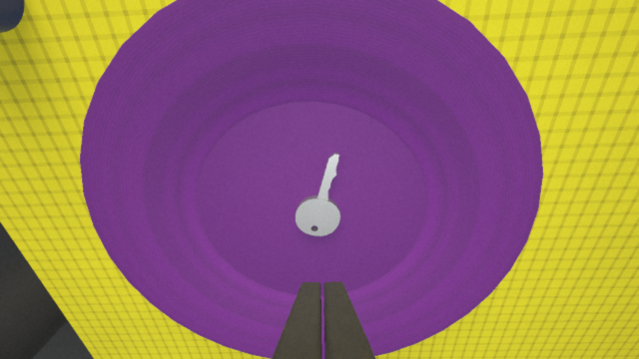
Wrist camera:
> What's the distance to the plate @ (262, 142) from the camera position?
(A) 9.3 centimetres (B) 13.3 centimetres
B
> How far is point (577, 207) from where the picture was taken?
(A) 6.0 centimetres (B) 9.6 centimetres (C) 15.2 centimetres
C
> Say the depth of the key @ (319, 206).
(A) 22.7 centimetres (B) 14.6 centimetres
B
